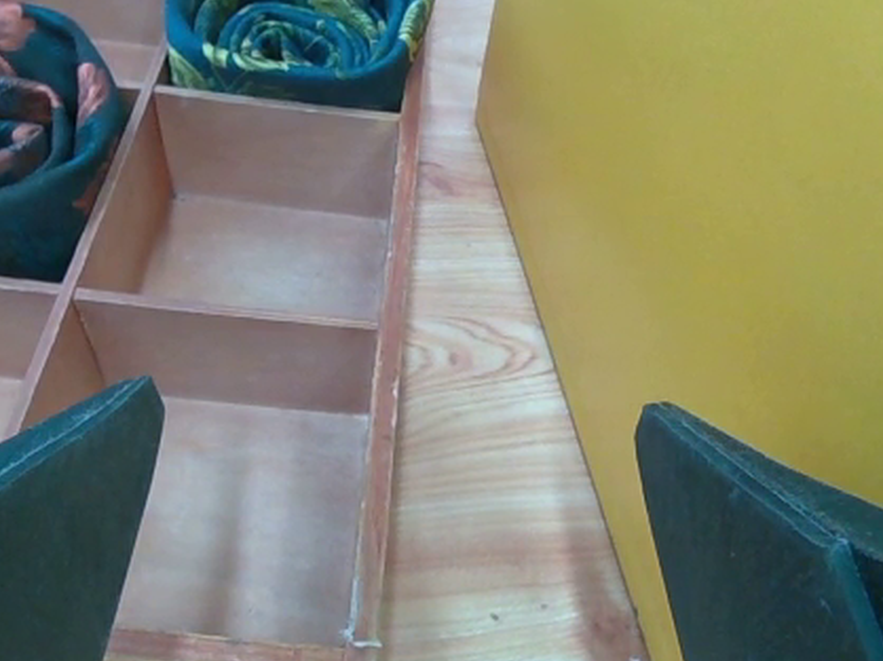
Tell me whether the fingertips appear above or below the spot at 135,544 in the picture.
In the picture, the fingertips are above the spot at 135,544.
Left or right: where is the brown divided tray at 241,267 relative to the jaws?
The brown divided tray at 241,267 lies to the gripper's left.
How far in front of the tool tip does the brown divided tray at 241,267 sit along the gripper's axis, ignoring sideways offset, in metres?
The approach depth from the fingertips to the brown divided tray at 241,267 is about 0.109 metres.
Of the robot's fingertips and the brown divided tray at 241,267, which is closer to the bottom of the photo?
The robot's fingertips are closer to the bottom edge than the brown divided tray at 241,267.
